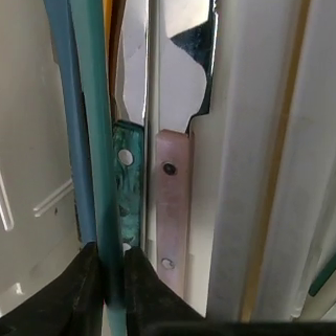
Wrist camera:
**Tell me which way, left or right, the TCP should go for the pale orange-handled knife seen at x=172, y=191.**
Right.

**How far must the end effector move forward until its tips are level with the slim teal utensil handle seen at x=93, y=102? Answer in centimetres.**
1.6 centimetres.

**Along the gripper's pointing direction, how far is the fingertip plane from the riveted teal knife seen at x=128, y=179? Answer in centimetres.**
2.1 centimetres.

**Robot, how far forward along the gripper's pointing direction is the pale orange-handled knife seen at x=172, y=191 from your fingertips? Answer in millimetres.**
14 millimetres.

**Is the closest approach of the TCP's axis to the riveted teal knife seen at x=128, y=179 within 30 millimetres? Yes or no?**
Yes.

